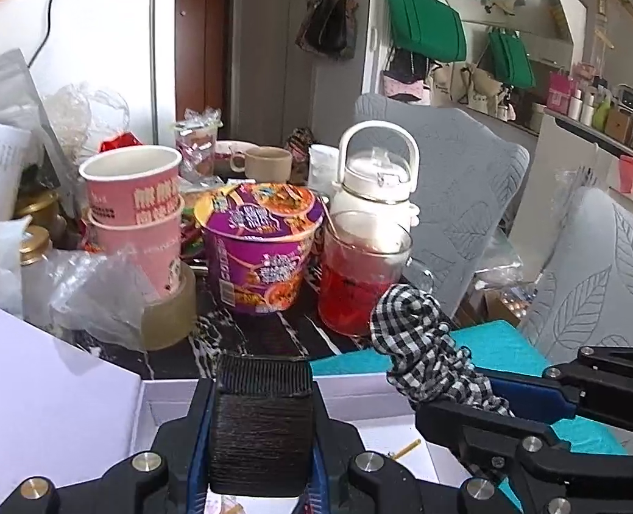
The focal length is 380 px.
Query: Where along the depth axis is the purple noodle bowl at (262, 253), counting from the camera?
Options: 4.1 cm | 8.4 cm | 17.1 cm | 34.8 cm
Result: 34.8 cm
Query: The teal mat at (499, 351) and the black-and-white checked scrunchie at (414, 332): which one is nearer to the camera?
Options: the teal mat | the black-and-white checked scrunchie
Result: the black-and-white checked scrunchie
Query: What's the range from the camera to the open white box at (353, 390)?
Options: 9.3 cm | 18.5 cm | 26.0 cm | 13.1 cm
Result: 26.0 cm
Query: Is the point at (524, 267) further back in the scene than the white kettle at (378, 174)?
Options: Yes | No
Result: Yes
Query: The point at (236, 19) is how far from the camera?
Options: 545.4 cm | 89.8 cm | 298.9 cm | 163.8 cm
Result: 298.9 cm
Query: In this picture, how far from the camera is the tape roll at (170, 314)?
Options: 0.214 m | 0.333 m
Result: 0.333 m
